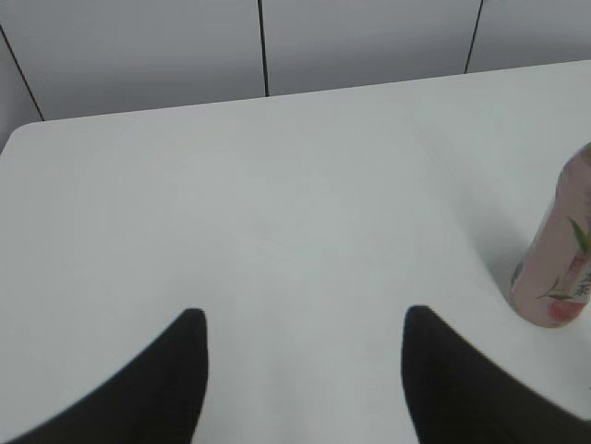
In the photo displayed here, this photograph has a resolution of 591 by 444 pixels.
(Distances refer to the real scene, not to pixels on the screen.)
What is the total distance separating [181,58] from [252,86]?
12.2 cm

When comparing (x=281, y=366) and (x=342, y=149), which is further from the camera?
(x=342, y=149)

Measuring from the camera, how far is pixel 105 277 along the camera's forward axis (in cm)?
46.7

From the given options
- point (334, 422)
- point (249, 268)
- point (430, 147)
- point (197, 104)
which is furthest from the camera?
point (197, 104)

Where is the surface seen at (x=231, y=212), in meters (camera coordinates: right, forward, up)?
(-0.075, 0.531, -0.006)

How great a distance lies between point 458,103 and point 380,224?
0.295m

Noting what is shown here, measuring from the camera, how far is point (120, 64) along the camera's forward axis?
0.729 metres

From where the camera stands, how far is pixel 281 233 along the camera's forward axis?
0.504 meters

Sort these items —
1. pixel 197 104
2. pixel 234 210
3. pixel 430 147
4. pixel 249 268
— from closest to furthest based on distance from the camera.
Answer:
pixel 249 268 → pixel 234 210 → pixel 430 147 → pixel 197 104

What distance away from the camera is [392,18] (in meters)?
0.729

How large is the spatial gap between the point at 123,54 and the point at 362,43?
38.3 cm

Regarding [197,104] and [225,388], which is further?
[197,104]

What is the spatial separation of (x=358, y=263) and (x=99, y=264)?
27.2 centimetres

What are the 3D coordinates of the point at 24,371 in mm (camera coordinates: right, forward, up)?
(-234, 396, -142)

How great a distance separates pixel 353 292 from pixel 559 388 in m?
0.184

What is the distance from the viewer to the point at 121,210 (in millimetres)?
540

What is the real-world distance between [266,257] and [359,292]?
0.105 m

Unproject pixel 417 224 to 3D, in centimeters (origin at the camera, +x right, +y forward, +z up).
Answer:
(13.7, 50.8, -1.9)

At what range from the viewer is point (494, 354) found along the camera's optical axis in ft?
1.287

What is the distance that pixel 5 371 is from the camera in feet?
1.300

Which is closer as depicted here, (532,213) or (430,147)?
(532,213)

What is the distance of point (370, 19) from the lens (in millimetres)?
727

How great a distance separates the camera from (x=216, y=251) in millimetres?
488
